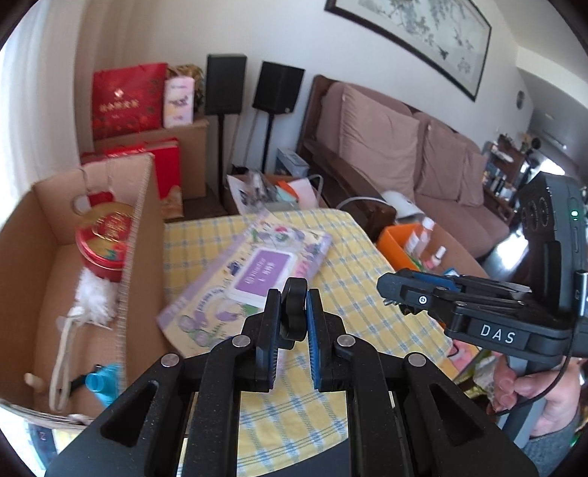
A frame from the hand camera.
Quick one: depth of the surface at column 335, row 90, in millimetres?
Around 914 millimetres.
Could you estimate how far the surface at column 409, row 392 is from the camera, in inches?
Somewhere near 2.1 inches.
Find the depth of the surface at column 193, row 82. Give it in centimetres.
Estimated at 53.9 centimetres.
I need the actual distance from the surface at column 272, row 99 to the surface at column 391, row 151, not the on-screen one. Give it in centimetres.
Best guess: 61.7 centimetres.
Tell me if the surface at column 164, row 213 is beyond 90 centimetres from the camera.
no
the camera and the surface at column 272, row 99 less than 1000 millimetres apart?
yes
